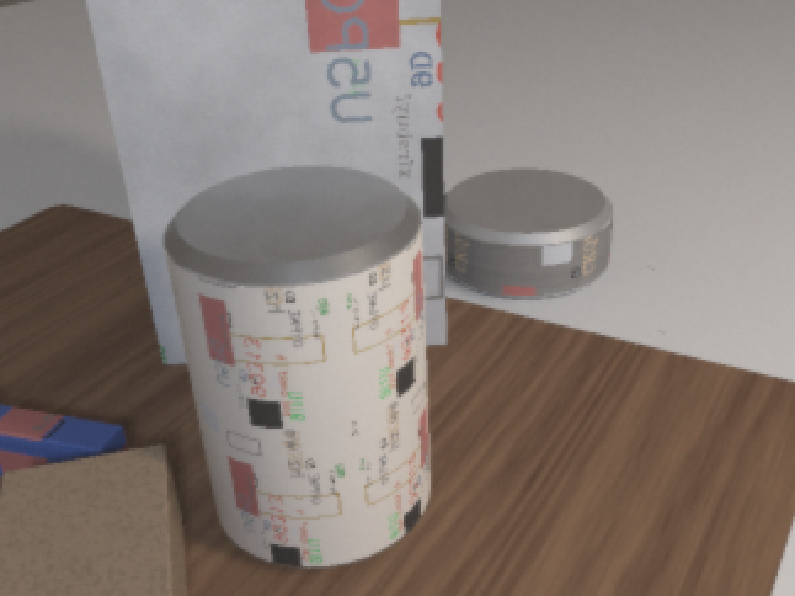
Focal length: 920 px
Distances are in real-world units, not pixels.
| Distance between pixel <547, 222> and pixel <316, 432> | 20 cm |
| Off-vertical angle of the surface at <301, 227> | 90 deg |
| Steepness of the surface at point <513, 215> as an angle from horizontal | 0 deg |
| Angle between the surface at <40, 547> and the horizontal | 0 deg |
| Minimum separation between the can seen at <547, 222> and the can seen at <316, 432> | 11 cm |
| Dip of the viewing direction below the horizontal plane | 30 deg |
